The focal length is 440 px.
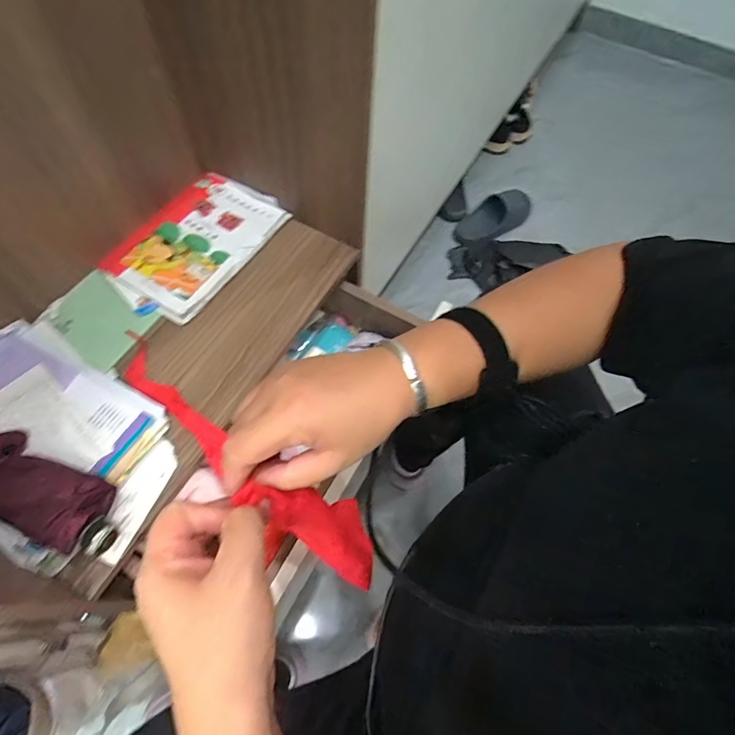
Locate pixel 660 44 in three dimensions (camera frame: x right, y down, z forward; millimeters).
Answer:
(1146, -1264, 1719)

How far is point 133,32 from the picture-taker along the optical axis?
1.884ft

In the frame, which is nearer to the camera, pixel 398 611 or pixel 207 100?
pixel 398 611

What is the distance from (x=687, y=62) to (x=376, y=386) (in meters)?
2.44

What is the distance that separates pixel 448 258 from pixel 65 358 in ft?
3.11

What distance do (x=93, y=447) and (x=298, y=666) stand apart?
1.810 ft

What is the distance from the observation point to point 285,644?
2.640 ft

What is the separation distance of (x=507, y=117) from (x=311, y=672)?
1559 millimetres

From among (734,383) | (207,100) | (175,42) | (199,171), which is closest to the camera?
(734,383)

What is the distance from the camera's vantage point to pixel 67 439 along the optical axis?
0.53 metres

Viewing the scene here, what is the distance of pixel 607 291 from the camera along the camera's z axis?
333mm

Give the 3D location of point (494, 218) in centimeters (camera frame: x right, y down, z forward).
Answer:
(37.4, -43.8, 129.3)

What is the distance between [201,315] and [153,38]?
365 mm

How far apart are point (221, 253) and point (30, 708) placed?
0.59 metres

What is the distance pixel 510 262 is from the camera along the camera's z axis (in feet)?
3.90

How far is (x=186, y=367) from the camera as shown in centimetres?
62.3

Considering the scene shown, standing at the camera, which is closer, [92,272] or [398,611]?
[398,611]

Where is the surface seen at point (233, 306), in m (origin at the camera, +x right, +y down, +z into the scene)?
(-0.207, -0.094, 0.677)

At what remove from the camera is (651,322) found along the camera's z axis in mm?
335

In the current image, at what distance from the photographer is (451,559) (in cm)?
41.5

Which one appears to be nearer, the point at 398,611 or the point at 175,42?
the point at 398,611

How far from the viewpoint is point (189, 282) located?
681 mm

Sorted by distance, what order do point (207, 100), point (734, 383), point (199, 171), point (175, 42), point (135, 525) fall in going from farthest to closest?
point (199, 171) → point (207, 100) → point (175, 42) → point (135, 525) → point (734, 383)
